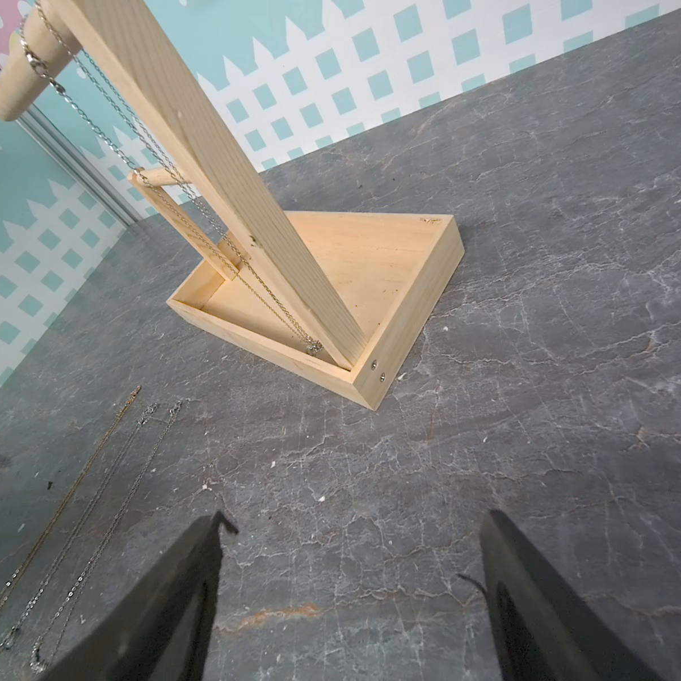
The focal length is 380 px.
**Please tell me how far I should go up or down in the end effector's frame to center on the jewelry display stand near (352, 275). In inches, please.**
You'd move 1.3 in down.

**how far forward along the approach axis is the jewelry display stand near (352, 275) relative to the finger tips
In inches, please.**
The jewelry display stand: 11.5 in.

